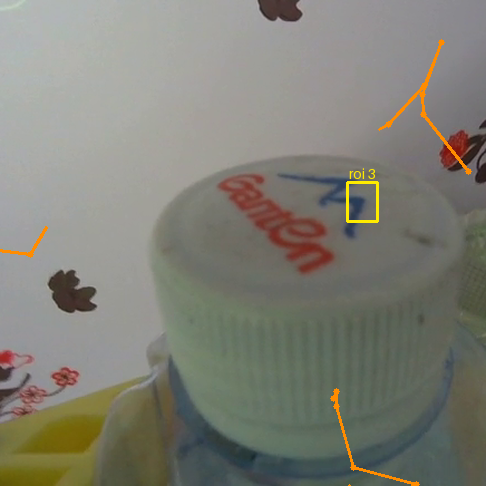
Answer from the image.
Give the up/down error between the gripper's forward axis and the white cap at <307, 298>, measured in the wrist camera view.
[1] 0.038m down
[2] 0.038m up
[2] 0.038m up
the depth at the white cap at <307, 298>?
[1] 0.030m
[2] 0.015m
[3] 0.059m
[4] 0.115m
[3] 0.059m
